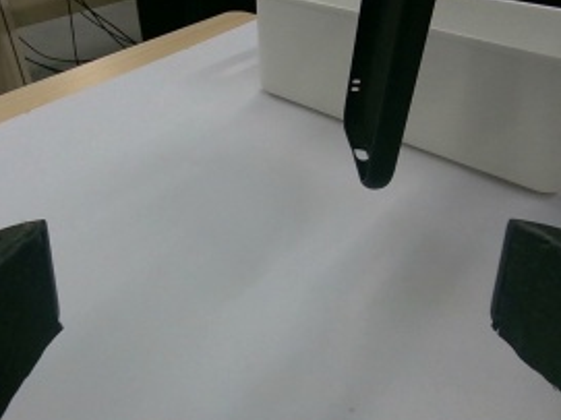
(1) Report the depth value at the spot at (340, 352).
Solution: 22.7 cm
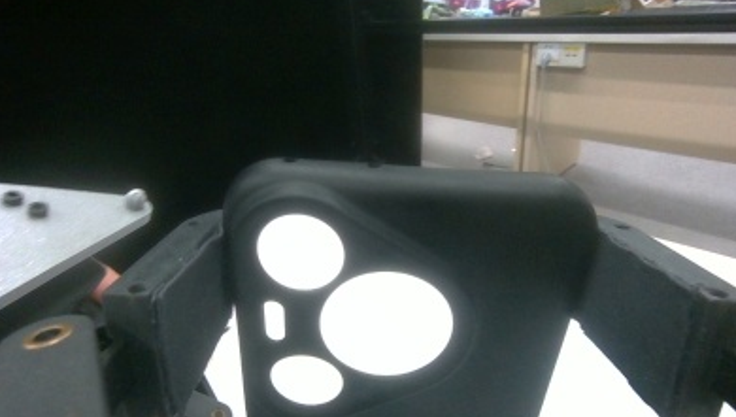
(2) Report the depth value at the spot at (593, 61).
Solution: 142.1 cm
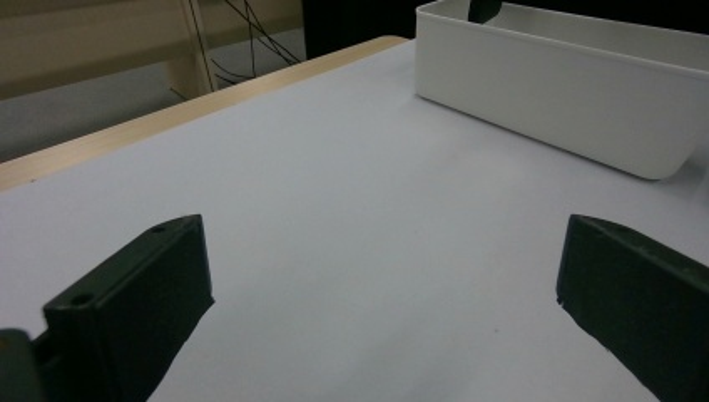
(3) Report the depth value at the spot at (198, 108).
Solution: 45.9 cm
